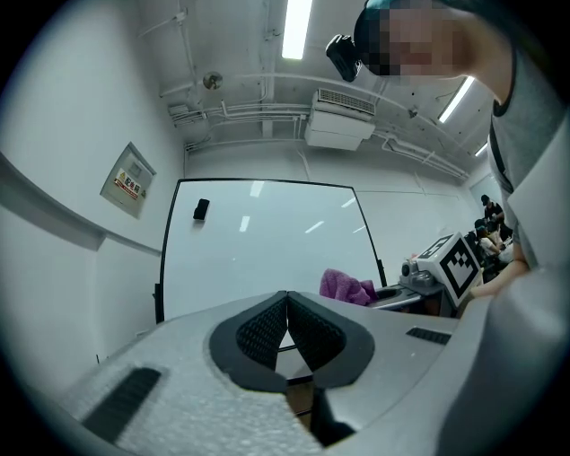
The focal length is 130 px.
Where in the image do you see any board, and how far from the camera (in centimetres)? (268, 249), 64.0 cm
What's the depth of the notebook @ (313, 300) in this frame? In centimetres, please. I can't tell, because I don't see any notebook.
